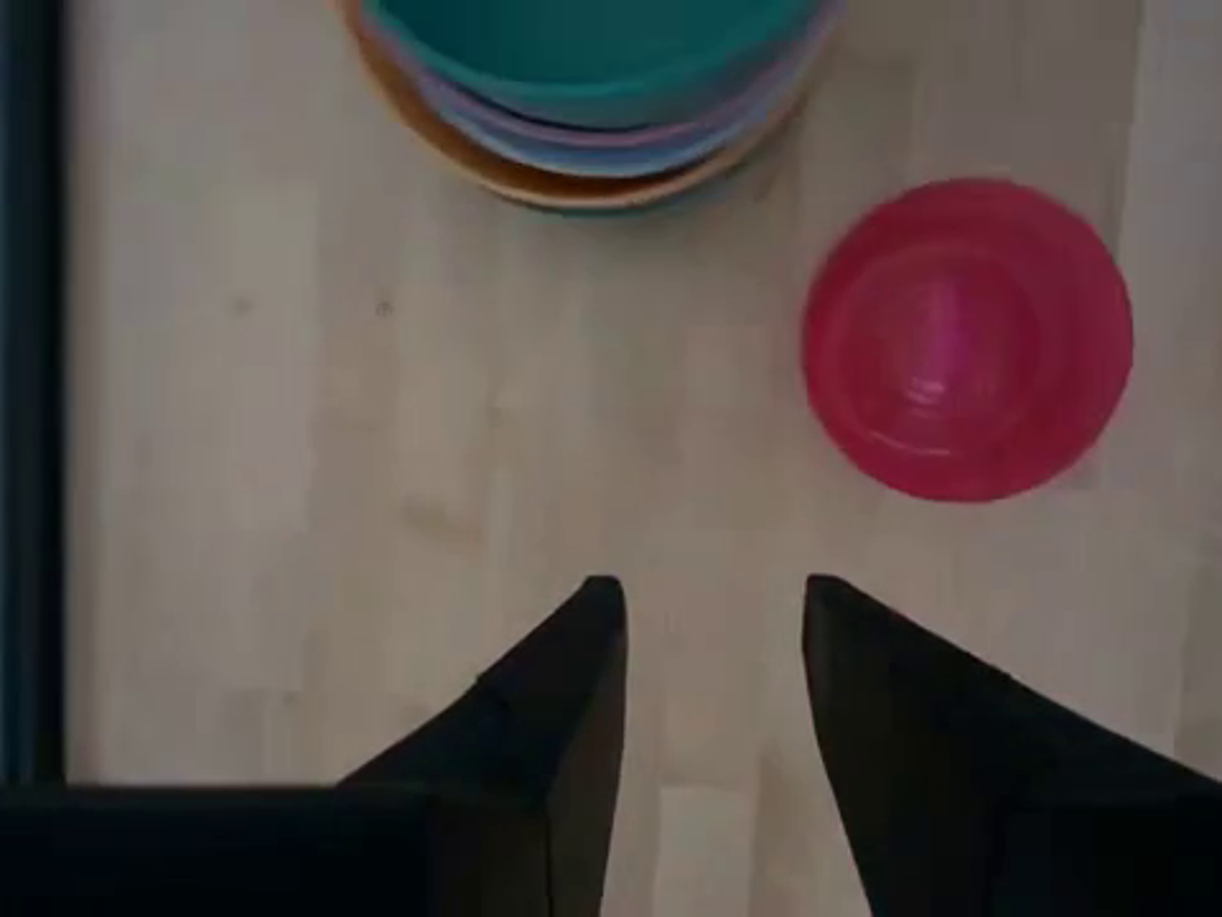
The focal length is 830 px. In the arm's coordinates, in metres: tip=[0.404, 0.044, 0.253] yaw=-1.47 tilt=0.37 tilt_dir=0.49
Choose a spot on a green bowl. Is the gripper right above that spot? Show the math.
Green bowl: at (602, 64)
Spot straight below the gripper: (760, 507)
Gap right in the picture ≈ -0.040 m
Gap up in the picture ≈ 0.126 m
Picture right, in the arm's axes = (cos(yaw), sin(yaw)) = (cos(-1.47), sin(-1.47)) = (0.101, -0.995)
Picture up, in the arm's axes = (-sin(yaw), cos(yaw)) = (0.995, 0.101)
Move = gap right × picture right + gap up × picture up = -0.040 × (0.101, -0.995) + 0.126 × (0.995, 0.101) = (0.121, 0.053) m
Goal = tip + move = (0.404, 0.044) + (0.121, 0.053) = (0.525, 0.097) m
Length of the move = √(0.121² + 0.053²) = 0.132 m
Lined up (within 0.02 m)? 0.132 ≥ 0.02, so no
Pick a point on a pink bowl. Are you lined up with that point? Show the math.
Pink bowl: at (459, 100)
Spot straight below the gripper: (760, 507)
Gap right in the picture ≈ -0.080 m
Gap up in the picture ≈ 0.120 m
Picture right, in the arm's axes = (cos(yaw), sin(yaw)) = (cos(-1.47), sin(-1.47)) = (0.101, -0.995)
Picture up, in the arm's axes = (-sin(yaw), cos(yaw)) = (0.995, 0.101)
Move = gap right × picture right + gap up × picture up = -0.080 × (0.101, -0.995) + 0.120 × (0.995, 0.101) = (0.111, 0.092) m
Goal = tip + move = (0.404, 0.044) + (0.111, 0.092) = (0.515, 0.136) m
Length of the move = √(0.111² + 0.092²) = 0.144 m
Lined up (within 0.02 m)? 0.144 ≥ 0.02, so no
